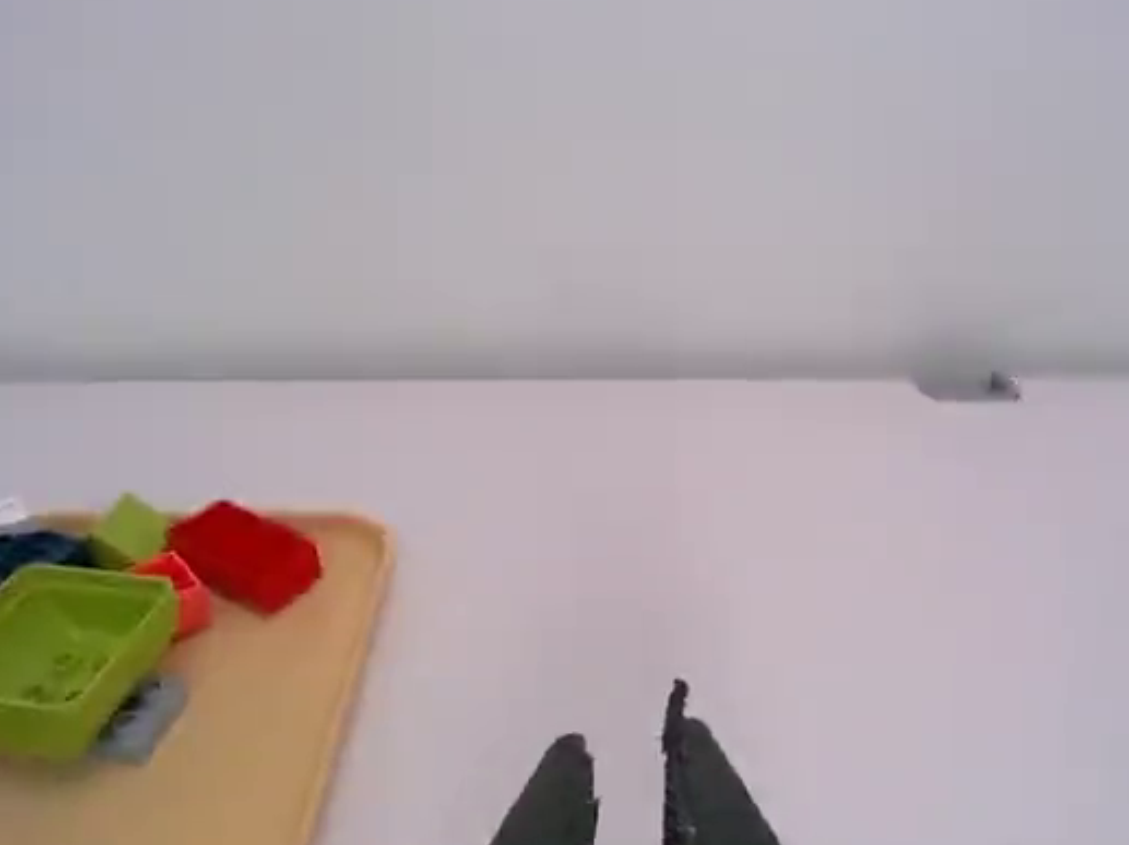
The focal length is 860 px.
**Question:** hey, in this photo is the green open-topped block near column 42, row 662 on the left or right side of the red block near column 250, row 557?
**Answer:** left

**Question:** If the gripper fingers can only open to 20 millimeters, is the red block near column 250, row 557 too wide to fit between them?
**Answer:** yes

